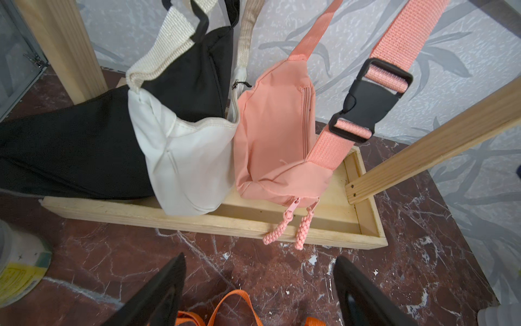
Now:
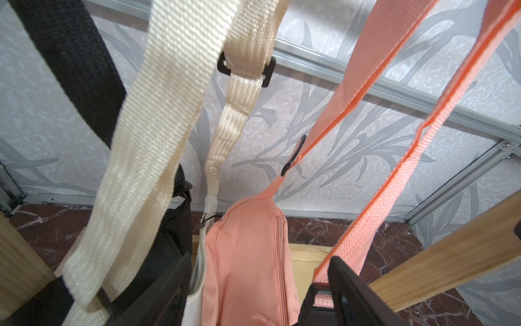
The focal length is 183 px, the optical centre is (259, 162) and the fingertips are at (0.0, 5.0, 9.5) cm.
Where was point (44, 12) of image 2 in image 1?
out of view
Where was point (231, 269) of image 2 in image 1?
[257, 136]
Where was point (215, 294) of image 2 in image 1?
[246, 146]
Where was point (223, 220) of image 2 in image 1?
[253, 88]
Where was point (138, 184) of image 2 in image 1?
out of view
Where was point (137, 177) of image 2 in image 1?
out of view
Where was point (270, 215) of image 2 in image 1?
[299, 87]
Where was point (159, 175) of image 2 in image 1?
out of view
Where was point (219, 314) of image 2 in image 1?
[249, 161]
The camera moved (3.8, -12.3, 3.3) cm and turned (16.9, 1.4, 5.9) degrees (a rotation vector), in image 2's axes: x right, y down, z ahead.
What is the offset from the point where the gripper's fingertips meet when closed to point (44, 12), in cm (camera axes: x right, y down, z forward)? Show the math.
In image 1: out of view, so can't triangulate
Estimated depth ≈ 7.6 cm
Right of the camera ≈ -8.9 cm
Down from the camera ≈ -5.8 cm
Offset = (right, down, depth) - fingertips = (-8.9, -5.8, 7.6) - (0.0, 5.0, 9.5) = (-8.9, -10.8, -1.9) cm
Is that point where the fingertips would close? no
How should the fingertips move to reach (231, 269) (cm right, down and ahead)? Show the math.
In image 1: (257, 136)
Lens distortion: small, but non-square pixels can throw off triangulation
Estimated depth ≈ 32.7 cm
Right of the camera ≈ -5.1 cm
Down from the camera ≈ 18.0 cm
Offset = (right, down, depth) - fingertips = (-5.1, 18.0, 32.7) - (0.0, 5.0, 9.5) = (-5.1, 13.0, 23.2) cm
Is that point where the fingertips would close? no
